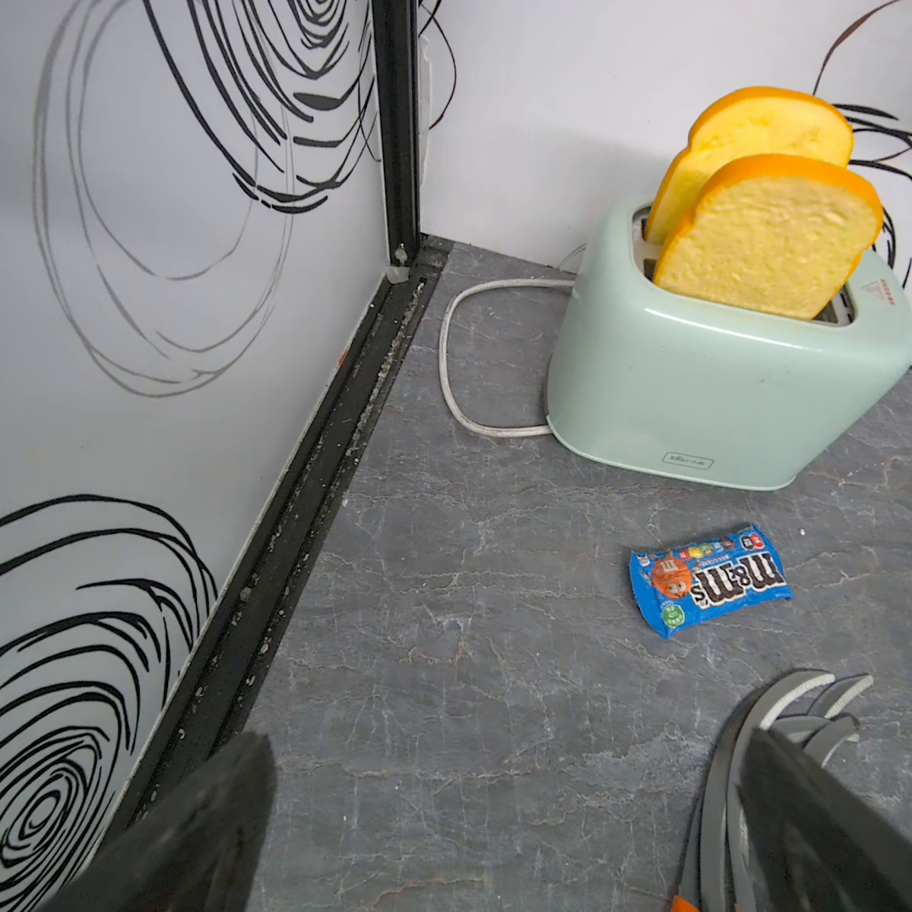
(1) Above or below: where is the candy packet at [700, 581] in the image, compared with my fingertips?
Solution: above
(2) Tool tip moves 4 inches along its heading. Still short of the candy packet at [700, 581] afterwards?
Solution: yes
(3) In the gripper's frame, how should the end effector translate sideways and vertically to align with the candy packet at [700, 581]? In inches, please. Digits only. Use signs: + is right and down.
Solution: [5.8, 6.4]
